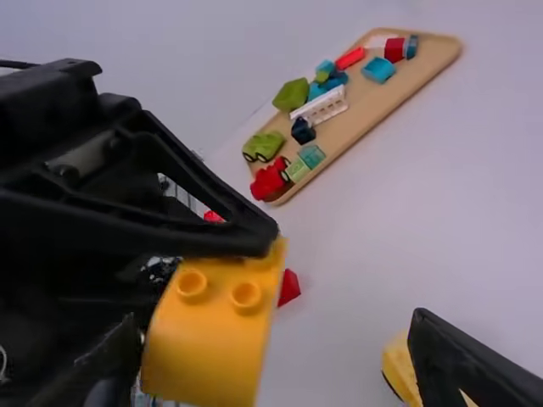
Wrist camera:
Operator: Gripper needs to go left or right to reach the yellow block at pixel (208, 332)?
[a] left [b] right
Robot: a
